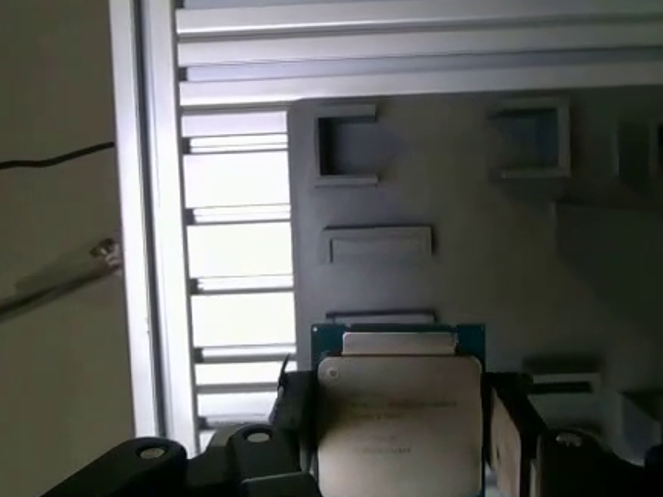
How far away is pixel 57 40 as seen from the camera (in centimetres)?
113.3

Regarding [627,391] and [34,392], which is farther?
[34,392]

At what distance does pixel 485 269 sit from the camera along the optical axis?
0.329 meters

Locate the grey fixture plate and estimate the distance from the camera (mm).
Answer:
(473, 249), 328 mm

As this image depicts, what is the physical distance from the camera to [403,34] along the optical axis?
1.058 feet

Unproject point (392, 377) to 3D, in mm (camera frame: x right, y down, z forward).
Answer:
(16, 33, 157)

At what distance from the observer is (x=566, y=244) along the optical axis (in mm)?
323

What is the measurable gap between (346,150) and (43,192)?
1.009 meters

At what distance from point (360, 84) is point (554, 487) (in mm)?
261

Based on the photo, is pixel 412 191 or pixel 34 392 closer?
pixel 412 191

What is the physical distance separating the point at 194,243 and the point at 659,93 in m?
0.269

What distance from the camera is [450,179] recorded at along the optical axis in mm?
324

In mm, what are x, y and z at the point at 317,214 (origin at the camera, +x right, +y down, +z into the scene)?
(-7, -19, 329)

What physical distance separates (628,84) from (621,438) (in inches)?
7.67

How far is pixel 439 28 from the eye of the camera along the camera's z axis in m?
0.321

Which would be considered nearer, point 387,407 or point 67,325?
point 387,407

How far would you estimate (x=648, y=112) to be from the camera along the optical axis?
1.038 ft

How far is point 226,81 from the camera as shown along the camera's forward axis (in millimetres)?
330

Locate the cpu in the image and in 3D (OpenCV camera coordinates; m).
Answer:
[398,438], at (0.017, 0.049, 0.158)
